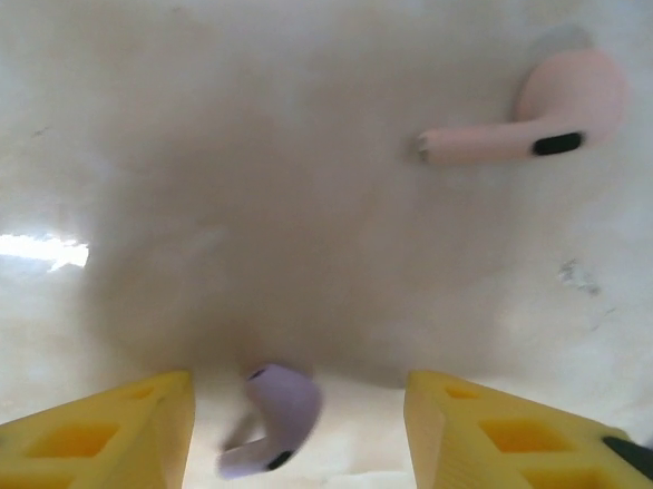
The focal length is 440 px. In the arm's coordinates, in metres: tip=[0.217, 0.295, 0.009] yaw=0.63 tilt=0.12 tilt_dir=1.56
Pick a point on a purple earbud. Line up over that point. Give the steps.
Purple earbud: pixel (280, 406)
Going straight down, the gripper lands at: (299, 391)
Gap right in the picture ~ -0.004 m
Gap up in the picture ~ 0.000 m
Picture right, in the arm's axes = (cos(yaw), sin(yaw)) = (cos(0.63), sin(0.63)) = (0.808, 0.589)
Picture up, in the arm's axes = (-sin(yaw), cos(yaw)) = (-0.589, 0.808)
Move = gap right * picture right + gap up * picture up = -0.004 * (0.808, 0.589) + 0.000 * (-0.589, 0.808) = (-0.003, -0.002) m
Target = tip + move = (0.217, 0.295) + (-0.003, -0.002) = (0.214, 0.293) m
Distance to move = sqrt((-0.003)**2 + (-0.002)**2) = 0.004 m
Lined up to begin with (within 0.02 m)? 0.004 < 0.02, so yes
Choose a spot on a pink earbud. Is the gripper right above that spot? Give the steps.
Pink earbud: pixel (564, 105)
Going straight down, the gripper lands at: (299, 391)
Gap right in the picture ~ 0.042 m
Gap up in the picture ~ 0.060 m
Picture right, in the arm's axes = (cos(yaw), sin(yaw)) = (cos(0.63), sin(0.63)) = (0.808, 0.589)
Picture up, in the arm's axes = (-sin(yaw), cos(yaw)) = (-0.589, 0.808)
Move = gap right * picture right + gap up * picture up = 0.042 * (0.808, 0.589) + 0.060 * (-0.589, 0.808) = (-0.001, 0.073) m
Target = tip + move = (0.217, 0.295) + (-0.001, 0.073) = (0.216, 0.368) m
Distance to move = sqrt((-0.001)**2 + 0.073**2) = 0.073 m
Lined up (within 0.02 m)? 0.073 >= 0.02, so no
